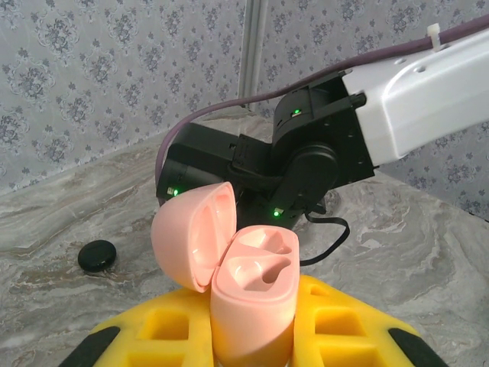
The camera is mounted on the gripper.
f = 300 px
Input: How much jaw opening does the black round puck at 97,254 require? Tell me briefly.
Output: Looks like 0.049m.
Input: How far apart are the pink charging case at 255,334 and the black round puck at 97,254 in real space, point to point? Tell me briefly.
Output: 0.407m
